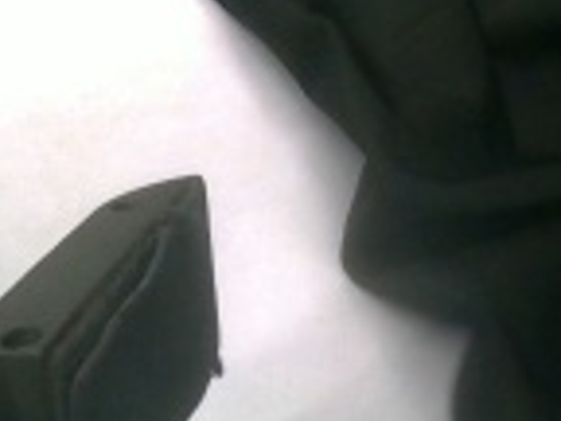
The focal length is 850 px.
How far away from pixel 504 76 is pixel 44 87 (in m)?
0.10

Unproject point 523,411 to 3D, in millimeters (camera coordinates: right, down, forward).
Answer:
(43, 36, 147)

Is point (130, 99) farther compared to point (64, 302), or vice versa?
point (130, 99)

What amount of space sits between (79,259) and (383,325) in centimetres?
8.6

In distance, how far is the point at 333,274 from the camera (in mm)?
163

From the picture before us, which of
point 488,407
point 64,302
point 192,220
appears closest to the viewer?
point 64,302

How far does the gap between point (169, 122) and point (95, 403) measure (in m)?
0.11

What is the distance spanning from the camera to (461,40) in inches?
7.39

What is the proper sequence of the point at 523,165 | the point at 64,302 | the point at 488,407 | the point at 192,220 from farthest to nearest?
the point at 523,165 > the point at 488,407 > the point at 192,220 > the point at 64,302

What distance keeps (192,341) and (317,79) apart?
96mm

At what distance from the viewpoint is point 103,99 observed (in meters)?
0.18

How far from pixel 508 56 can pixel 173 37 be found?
76 mm

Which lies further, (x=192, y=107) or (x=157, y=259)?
(x=192, y=107)

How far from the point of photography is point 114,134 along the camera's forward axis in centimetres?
17.9

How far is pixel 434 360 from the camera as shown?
0.507ft

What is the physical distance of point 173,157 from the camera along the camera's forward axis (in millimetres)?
177

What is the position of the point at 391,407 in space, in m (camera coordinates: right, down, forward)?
(0.020, 0.035, 0.151)

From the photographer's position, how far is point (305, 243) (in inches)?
6.57

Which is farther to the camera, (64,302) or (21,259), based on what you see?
(21,259)

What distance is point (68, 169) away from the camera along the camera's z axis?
175 millimetres

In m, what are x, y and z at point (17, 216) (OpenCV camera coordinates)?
(-0.048, 0.001, 0.170)

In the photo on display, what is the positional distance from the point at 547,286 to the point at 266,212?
0.186 feet

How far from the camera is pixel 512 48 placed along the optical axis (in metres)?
0.19
